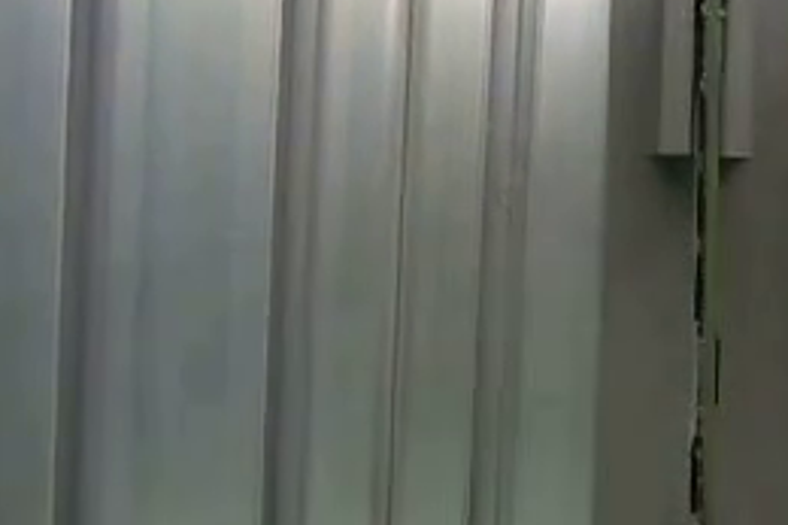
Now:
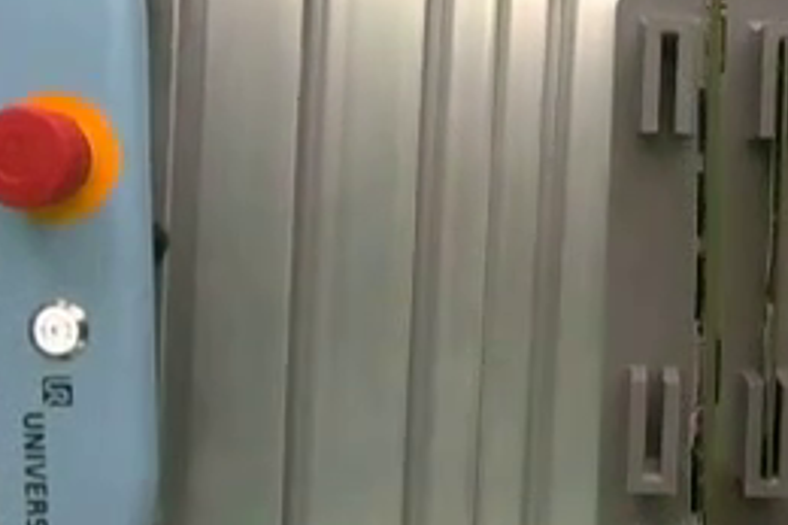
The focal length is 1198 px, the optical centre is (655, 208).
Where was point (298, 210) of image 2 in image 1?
[67, 287]
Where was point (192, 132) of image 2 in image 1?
out of view
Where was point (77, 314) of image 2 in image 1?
out of view
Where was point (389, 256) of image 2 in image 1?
[224, 365]
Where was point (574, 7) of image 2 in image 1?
out of view
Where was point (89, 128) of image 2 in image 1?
out of view
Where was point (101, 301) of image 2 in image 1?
out of view
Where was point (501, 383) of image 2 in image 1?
out of view
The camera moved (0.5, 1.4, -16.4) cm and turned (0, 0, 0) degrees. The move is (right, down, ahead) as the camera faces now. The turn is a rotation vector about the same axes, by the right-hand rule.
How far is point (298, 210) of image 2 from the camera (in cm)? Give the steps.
Match in image 1: (67, 287)
Lens distortion: small
Corrected for the turn = (67, 287) rotated by (0, 0, 0) degrees = (67, 287)
Parallax in x = 67 - 298 = -231 px
Pixels from centre = 67 - 655 = -588 px
Depth = (focal length * move right - pixels from centre * move ahead) / parallax = (1198 * 0.5 - (-588) * (-16.4)) / (-231) = (599 - 9643.2) / (-231) = -9044.2 / (-231) = 39.2 cm
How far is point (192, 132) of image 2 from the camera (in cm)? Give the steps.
Match in image 1: out of view, so can't triangulate
Depth by eye ~ 38.5 cm
